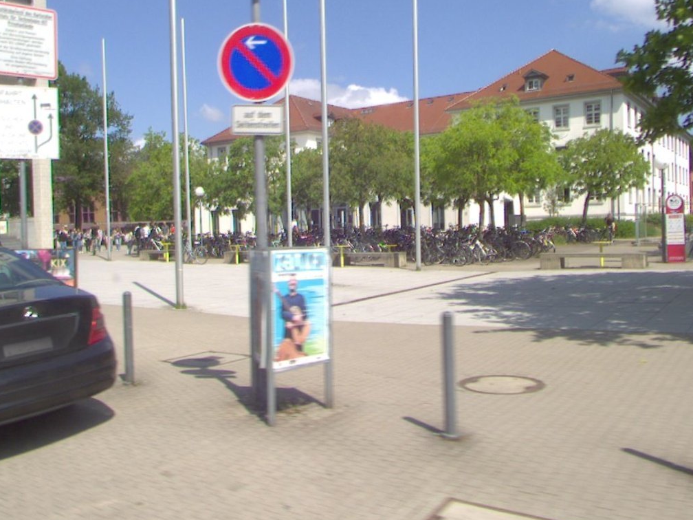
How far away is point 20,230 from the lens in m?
35.2

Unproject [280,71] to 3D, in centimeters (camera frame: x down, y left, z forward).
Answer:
(-143, 52, 526)

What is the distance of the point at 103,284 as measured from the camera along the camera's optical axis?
18.8 metres

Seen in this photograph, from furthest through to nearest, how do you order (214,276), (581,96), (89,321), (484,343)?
(581,96) > (214,276) > (484,343) > (89,321)

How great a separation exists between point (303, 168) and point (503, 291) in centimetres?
1837

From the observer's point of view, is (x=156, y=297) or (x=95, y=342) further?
(x=156, y=297)

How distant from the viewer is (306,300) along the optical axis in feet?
17.0

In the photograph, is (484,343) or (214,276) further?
(214,276)

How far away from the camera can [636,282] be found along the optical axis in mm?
15590

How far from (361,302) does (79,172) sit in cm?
6273

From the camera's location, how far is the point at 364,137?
93.8ft

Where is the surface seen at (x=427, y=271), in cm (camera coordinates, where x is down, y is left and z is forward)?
(35, -259, 2169)

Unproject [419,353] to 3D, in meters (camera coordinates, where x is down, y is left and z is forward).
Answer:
(1.04, -0.84, 7.94)

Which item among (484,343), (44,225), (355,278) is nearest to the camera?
(484,343)

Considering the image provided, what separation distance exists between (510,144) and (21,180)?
63.9m

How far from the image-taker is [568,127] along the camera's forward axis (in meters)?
56.4

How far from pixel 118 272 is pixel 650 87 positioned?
17.5 metres

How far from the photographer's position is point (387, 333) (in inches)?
375

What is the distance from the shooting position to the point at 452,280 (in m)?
18.3

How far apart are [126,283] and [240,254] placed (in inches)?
392

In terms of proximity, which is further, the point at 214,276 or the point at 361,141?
the point at 361,141

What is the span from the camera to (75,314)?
4796 millimetres

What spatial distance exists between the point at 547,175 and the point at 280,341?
72.2ft
